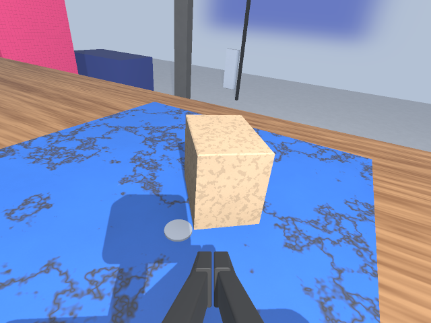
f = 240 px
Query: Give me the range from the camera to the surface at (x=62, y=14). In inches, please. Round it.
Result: That's 40 in.
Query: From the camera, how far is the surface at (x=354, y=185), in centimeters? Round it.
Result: 24 cm, roughly.
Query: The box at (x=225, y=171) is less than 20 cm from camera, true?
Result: Yes.
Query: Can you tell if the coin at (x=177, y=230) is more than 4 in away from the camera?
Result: Yes.
